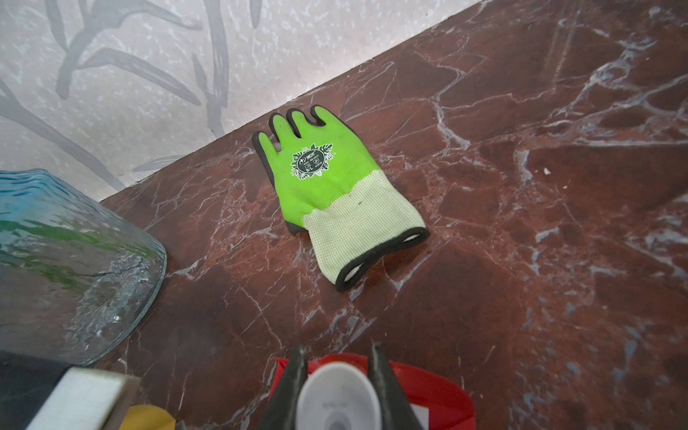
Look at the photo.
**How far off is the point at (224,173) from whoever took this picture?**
314mm.

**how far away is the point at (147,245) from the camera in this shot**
238mm.

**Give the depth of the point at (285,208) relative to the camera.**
212mm.

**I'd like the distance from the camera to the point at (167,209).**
313mm.

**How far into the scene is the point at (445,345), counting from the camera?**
133mm.

